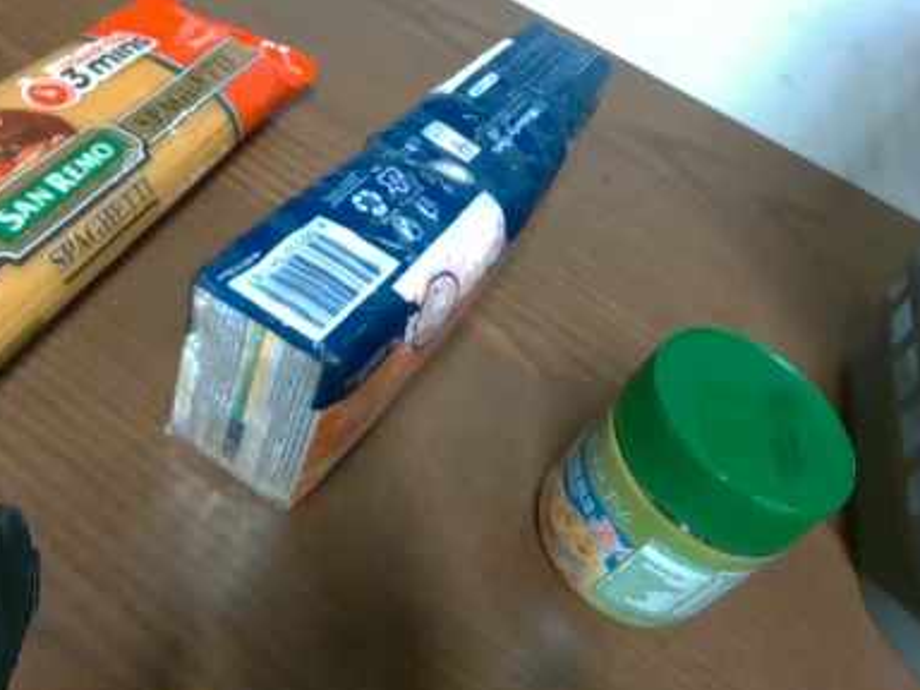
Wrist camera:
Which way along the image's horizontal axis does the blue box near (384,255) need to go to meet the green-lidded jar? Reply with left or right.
right
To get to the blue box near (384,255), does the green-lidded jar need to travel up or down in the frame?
up
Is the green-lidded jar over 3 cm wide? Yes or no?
yes
